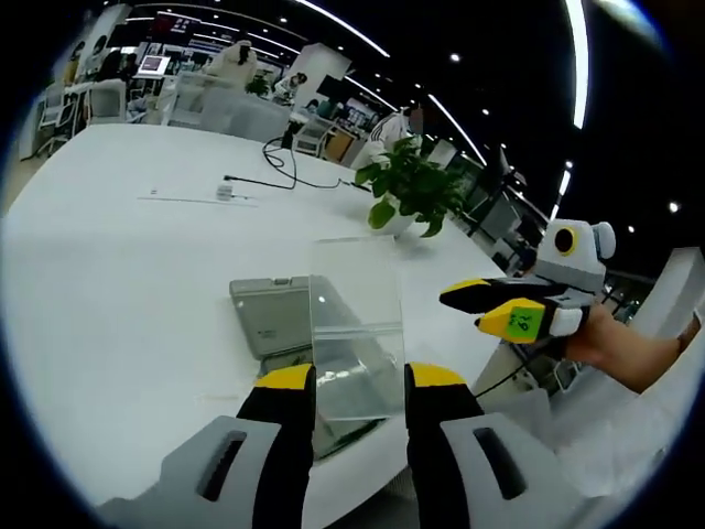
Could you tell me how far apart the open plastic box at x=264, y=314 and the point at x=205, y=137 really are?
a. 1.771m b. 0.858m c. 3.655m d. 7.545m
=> b
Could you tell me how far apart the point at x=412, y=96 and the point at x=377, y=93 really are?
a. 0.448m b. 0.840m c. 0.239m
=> b
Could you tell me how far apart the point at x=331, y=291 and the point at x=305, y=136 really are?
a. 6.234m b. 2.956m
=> b
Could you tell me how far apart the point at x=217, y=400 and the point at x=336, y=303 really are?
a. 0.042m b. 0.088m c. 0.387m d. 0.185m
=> d
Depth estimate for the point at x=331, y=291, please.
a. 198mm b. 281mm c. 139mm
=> c
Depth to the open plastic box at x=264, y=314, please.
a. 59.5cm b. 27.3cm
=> b
